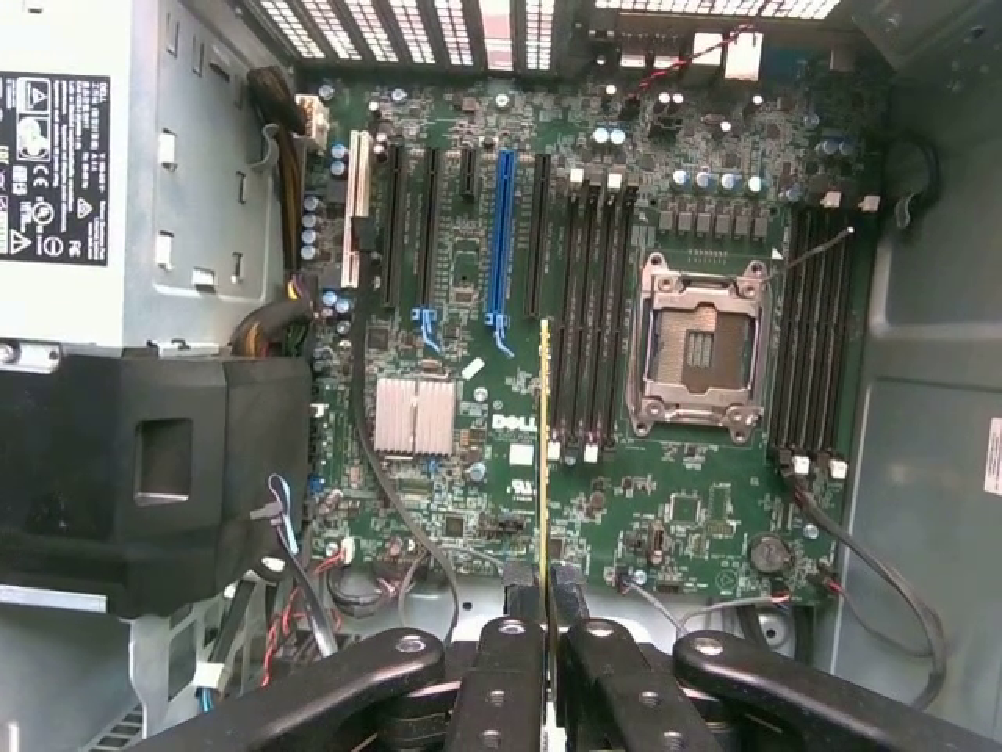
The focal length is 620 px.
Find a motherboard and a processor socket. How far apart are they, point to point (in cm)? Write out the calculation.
Motherboard: pixel (642, 220), depth ~ 34.3 cm
Processor socket: pixel (700, 325), depth ~ 34.3 cm
Offset across the image ~ 6.7 cm
Depth offset = 34.3 - 34.3 = 0.0 cm
Straight-line distance = sqrt(offset across the image**2 + depth offset**2) = sqrt(6.7**2 + 0.0**2) = 6.7 cm
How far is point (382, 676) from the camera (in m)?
0.09
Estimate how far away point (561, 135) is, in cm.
34.3
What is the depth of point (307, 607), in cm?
26.1
